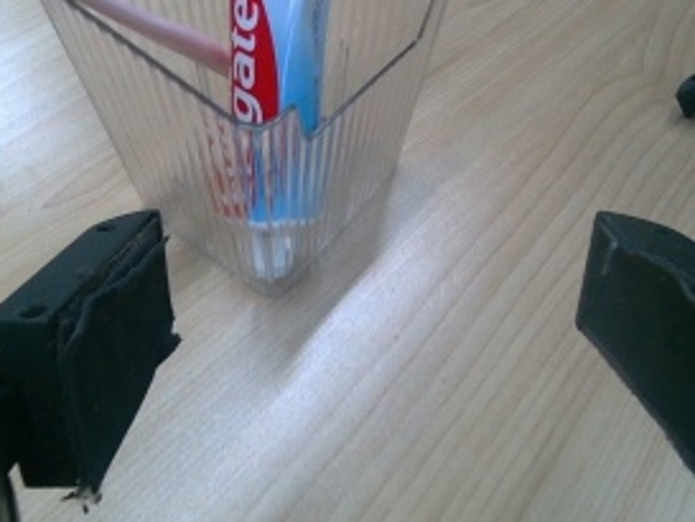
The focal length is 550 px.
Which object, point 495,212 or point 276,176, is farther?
point 495,212

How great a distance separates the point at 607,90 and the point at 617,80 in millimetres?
13

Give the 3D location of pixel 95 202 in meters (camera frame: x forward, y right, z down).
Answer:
(0.252, -0.116, -0.027)

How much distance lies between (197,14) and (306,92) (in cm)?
7.1

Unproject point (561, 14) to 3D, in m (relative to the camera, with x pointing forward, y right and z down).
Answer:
(0.354, 0.138, -0.159)

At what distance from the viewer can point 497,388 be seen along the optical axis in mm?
221

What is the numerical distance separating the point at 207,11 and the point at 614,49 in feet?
0.820

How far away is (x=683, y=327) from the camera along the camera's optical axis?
0.078 m

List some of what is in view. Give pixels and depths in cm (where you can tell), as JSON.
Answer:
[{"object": "clear plastic cup", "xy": [260, 138]}, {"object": "pink-handled toothbrush", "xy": [146, 24], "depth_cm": 18.4}]

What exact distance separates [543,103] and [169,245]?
21.6cm

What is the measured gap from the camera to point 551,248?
25.8 centimetres

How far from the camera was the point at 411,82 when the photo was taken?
0.214 metres

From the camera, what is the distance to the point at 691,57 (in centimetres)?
34.1

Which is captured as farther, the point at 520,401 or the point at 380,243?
the point at 380,243

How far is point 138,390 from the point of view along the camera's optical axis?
0.091 meters

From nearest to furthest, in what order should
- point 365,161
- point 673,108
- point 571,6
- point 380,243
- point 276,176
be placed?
point 276,176, point 365,161, point 380,243, point 673,108, point 571,6

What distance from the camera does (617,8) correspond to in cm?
36.2

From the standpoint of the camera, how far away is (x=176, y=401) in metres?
0.209
